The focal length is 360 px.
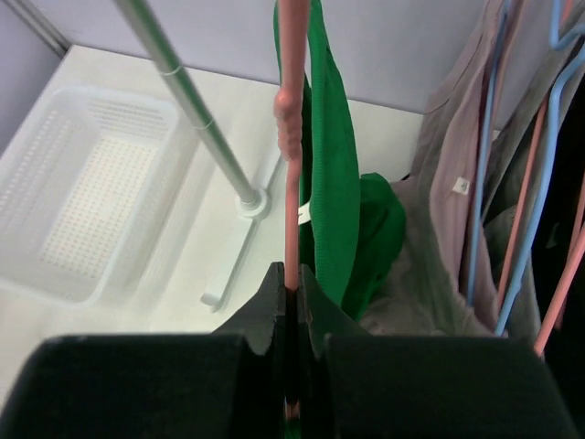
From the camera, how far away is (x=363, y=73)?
58.8 centimetres

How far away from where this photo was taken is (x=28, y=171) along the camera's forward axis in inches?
23.74

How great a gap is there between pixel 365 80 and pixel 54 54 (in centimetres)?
71.3

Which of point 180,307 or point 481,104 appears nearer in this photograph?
point 481,104

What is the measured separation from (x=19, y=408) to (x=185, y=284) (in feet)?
1.906

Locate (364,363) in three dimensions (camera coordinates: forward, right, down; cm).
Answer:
(3.2, 0.6, 1.2)

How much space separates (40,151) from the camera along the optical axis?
61.5 centimetres

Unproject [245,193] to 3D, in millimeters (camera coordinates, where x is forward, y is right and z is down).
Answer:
(537, -76, -45)

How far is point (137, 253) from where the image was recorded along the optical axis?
0.594m

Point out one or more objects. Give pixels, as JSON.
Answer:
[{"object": "pink hanger bar", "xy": [291, 183]}]

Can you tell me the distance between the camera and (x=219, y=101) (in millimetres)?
693

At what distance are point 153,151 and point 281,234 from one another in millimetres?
300

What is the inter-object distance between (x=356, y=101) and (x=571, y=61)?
1.427 feet

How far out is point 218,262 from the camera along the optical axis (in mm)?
567

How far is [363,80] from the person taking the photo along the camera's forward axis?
605 mm

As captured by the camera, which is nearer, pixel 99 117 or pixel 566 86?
pixel 566 86

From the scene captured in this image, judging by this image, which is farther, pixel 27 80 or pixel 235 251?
pixel 27 80

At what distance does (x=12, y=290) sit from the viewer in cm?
50.7
